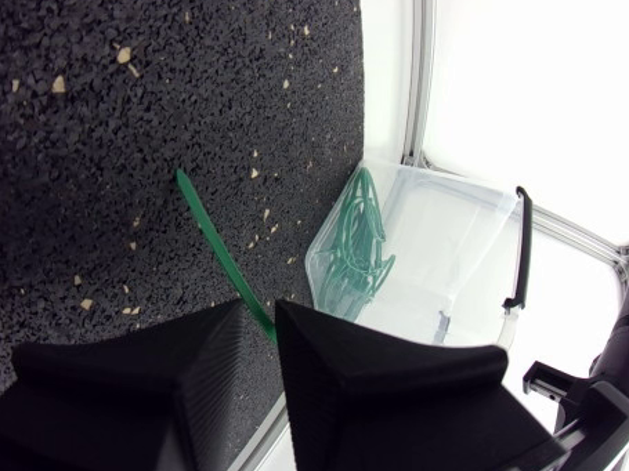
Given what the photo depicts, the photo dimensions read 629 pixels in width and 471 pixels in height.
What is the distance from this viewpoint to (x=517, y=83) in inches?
18.93

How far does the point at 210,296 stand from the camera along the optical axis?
0.505ft

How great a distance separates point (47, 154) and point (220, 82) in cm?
7.1

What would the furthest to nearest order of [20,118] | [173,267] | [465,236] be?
[465,236], [173,267], [20,118]

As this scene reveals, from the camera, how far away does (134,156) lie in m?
0.084

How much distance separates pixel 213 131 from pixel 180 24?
0.046m

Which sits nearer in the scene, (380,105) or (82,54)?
(82,54)

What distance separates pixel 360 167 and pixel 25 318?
0.297 m

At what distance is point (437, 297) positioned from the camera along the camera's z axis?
0.479m

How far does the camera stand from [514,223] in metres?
0.686

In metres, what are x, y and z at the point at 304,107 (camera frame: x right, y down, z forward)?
(-0.004, -0.076, 0.175)

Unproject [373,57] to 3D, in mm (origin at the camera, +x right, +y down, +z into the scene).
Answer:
(68, -183, 286)

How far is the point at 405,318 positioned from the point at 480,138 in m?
0.447

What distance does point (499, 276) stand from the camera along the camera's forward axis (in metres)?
0.610

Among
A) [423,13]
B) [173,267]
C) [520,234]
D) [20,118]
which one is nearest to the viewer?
[20,118]

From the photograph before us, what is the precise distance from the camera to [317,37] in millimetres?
159

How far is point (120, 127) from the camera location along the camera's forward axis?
7.6 cm

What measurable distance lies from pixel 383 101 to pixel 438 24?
0.963 feet

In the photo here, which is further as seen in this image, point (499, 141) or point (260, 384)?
point (499, 141)

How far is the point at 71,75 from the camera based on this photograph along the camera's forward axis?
54 mm

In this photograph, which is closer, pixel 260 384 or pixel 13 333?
pixel 13 333

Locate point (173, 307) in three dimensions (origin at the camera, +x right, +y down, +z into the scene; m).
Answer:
(-0.062, 0.033, 0.129)

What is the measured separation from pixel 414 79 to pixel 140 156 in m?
0.613
